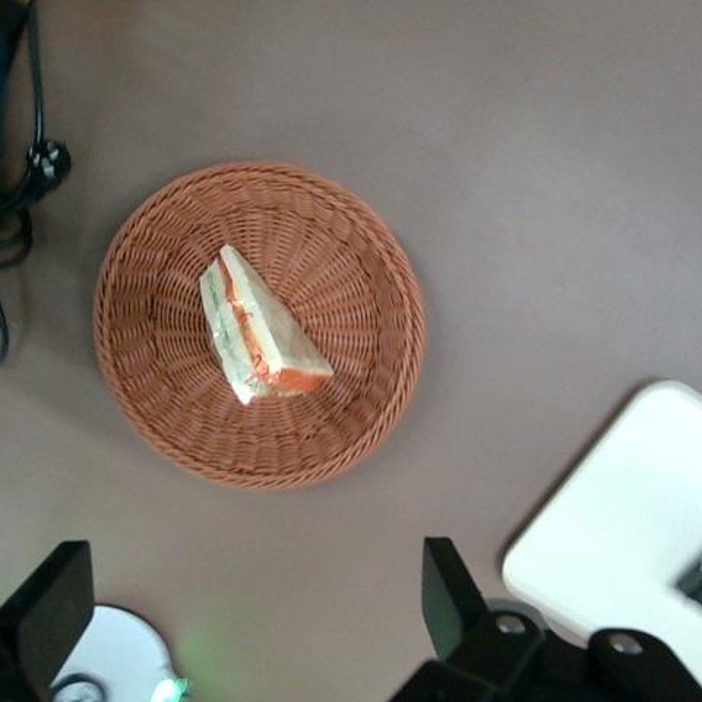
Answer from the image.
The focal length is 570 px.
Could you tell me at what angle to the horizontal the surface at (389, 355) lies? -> 61°
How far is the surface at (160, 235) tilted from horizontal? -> 59°
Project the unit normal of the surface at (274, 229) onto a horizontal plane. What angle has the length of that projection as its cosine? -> 86°
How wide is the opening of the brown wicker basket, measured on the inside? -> 0.275m
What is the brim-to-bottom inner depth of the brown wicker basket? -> 0.040m
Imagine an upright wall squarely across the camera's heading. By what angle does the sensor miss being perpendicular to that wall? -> 14°
